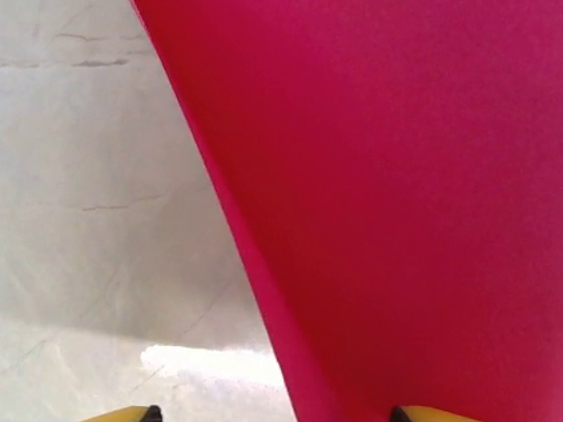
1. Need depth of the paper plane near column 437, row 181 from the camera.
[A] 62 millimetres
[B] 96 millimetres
B
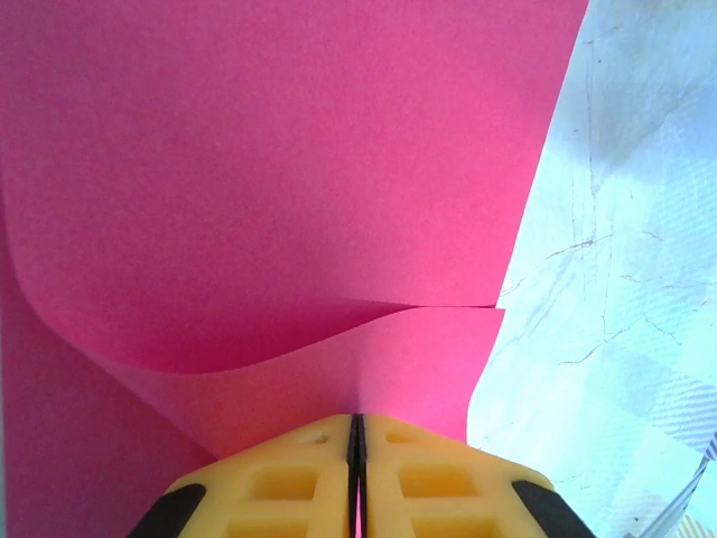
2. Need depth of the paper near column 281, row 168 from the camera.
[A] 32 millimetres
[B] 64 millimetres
B
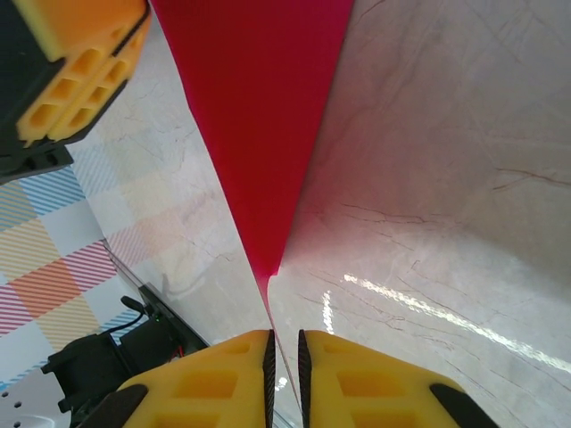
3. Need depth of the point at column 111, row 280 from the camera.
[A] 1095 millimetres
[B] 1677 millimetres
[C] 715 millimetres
C
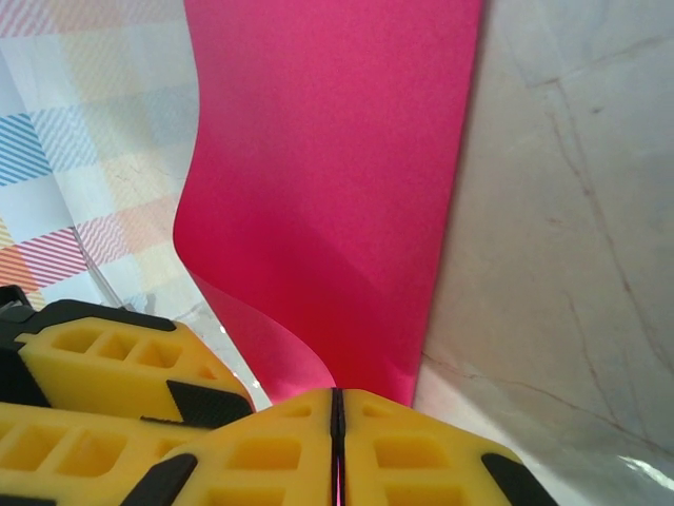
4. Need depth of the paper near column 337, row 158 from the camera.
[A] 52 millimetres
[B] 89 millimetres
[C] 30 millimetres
B
